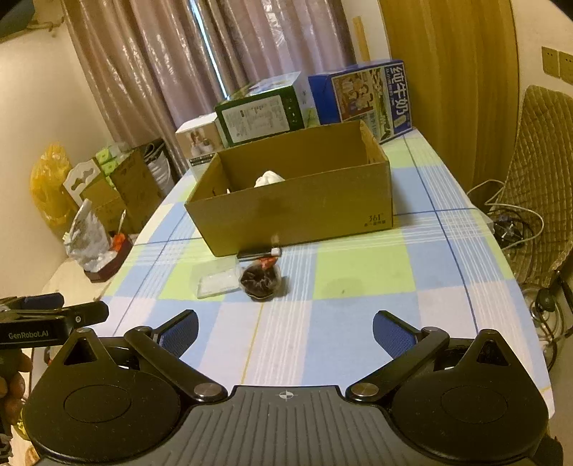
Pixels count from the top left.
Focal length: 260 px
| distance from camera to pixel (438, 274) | 34 cm |
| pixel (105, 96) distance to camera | 146 cm |
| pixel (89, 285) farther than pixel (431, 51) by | 51 cm |
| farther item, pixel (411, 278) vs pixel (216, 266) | pixel (216, 266) |
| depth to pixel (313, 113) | 70 cm |
